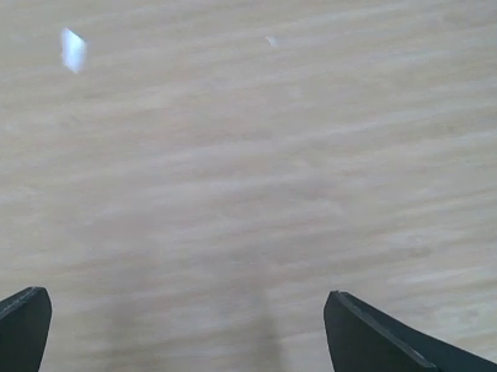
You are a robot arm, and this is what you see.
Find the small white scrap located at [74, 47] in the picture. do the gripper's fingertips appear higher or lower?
lower
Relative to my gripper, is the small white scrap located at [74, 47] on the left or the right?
left
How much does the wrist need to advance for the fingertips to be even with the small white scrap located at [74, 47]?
19.0 cm
